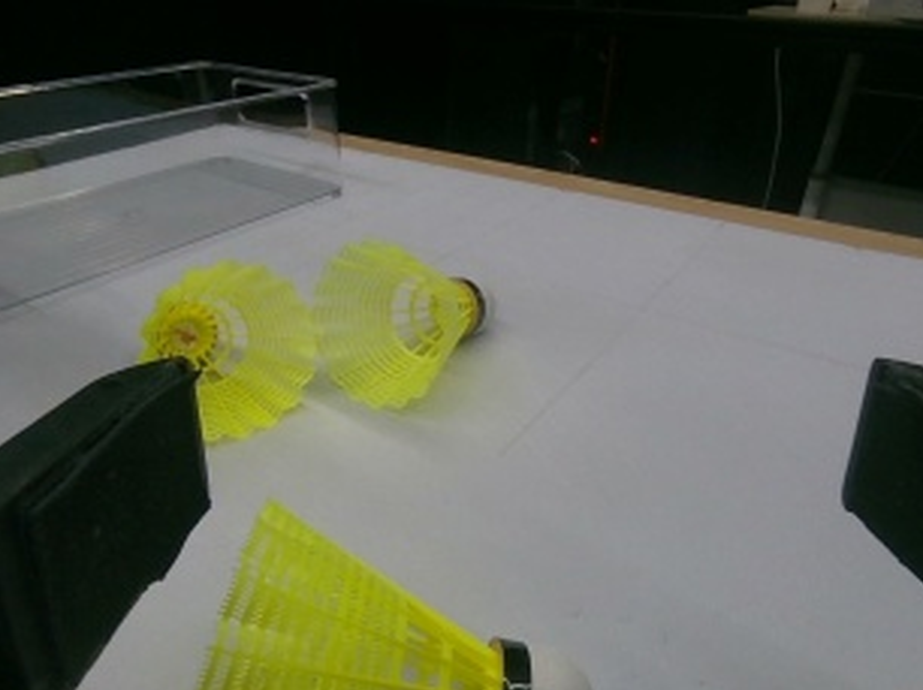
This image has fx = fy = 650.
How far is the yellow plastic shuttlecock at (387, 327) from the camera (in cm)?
25.8
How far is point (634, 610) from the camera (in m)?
0.181
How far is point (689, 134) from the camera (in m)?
1.731
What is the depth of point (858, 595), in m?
0.185
